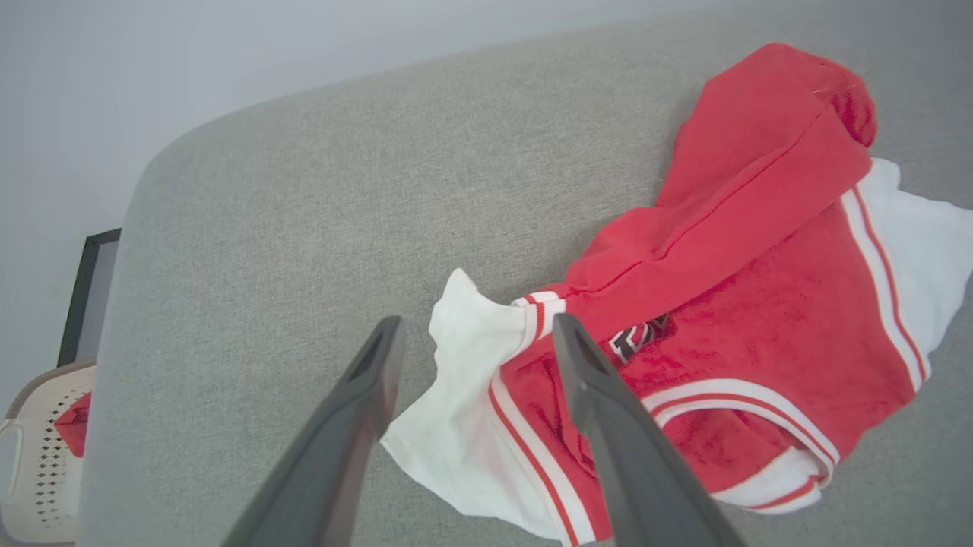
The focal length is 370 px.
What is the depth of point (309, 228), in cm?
28.5
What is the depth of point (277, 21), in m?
0.451
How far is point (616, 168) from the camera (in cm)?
27.1
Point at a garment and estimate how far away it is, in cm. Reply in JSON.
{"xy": [762, 293], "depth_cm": 19.2}
